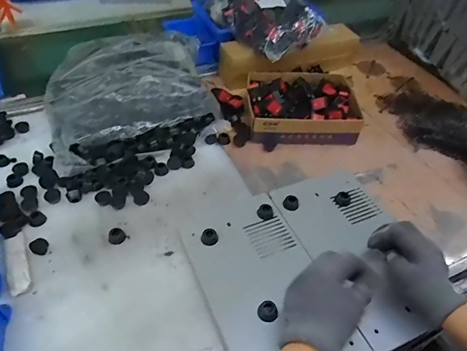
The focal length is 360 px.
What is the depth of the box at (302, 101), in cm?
72.2
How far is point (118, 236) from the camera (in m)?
0.533
